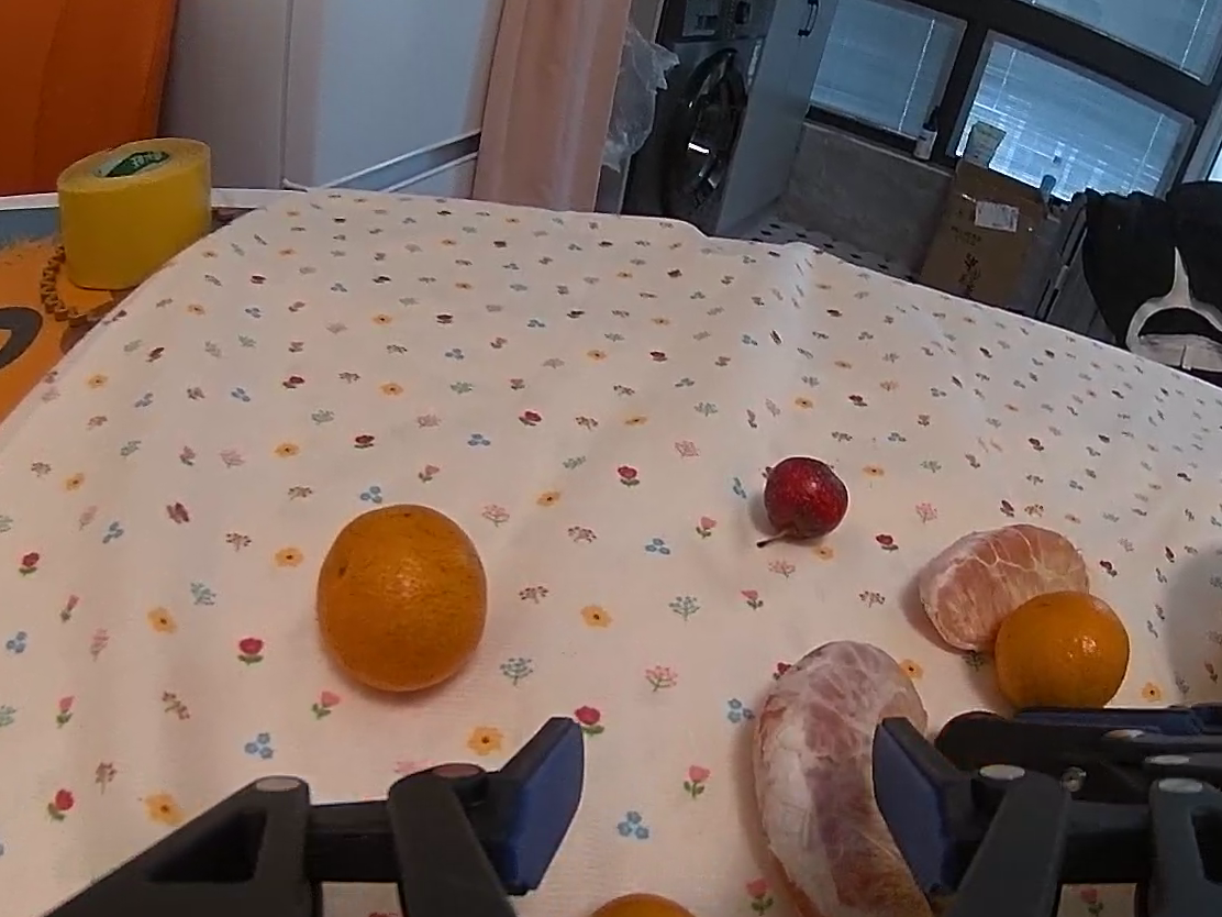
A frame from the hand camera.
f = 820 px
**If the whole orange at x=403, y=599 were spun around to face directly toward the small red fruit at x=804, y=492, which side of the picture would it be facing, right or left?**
Right

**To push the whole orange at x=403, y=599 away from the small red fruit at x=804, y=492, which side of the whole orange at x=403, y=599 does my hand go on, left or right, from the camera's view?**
Right

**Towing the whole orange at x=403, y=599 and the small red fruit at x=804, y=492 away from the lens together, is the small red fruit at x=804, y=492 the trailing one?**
No

